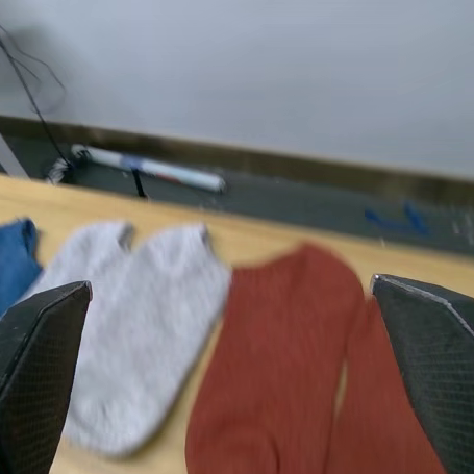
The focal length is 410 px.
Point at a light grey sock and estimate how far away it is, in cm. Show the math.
Location: (148, 325)
Edges: (85, 446), (193, 225)
Apparent size = sqrt((193 - 85)^2 + (446 - 225)^2) = 246 px
Actual size: about 17.6 cm
Depth = focal length * actual size / apparent size = 410 * 17.6 / 246 = 29.3 cm
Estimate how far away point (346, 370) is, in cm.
25.4
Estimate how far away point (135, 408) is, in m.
0.249
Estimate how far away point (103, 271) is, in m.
0.322
